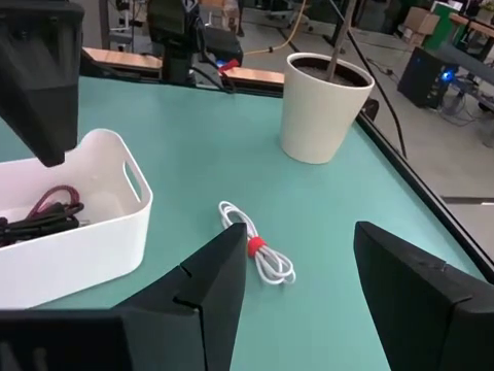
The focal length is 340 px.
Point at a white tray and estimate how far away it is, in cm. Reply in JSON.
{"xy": [16, 276], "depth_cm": 23.7}
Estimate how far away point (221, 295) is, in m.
0.070
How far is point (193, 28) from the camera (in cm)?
57.0
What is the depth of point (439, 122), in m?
3.033
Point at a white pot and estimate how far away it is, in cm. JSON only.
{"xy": [323, 104], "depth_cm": 46.1}
